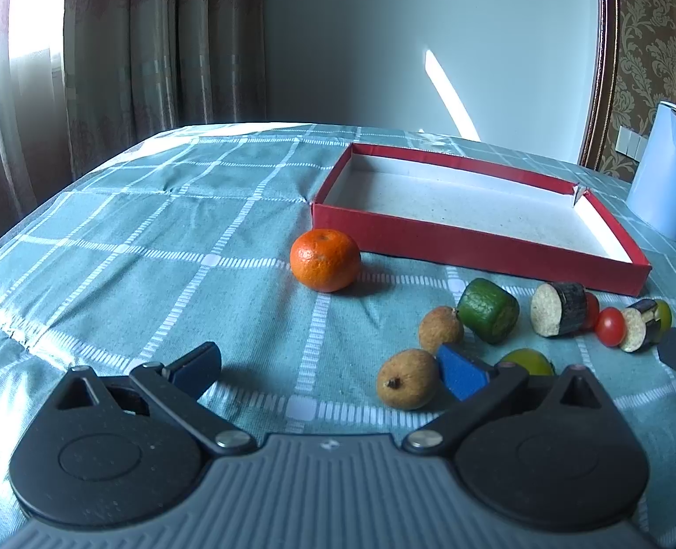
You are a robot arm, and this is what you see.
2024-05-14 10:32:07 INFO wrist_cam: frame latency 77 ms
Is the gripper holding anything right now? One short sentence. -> No, the jaws are open with nothing gripped between them.
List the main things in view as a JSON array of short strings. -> ["gripper", "tablecloth", "red-rimmed box", "orange citrus fruit", "brown round fruits", "green chunk", "dark-skinned pale slices", "small red round items", "green round fruit", "curtain"]
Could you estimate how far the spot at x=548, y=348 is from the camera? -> 17.5 centimetres
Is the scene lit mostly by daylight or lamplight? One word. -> Daylight
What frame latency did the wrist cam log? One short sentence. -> The logged frame latency was 77 ms.
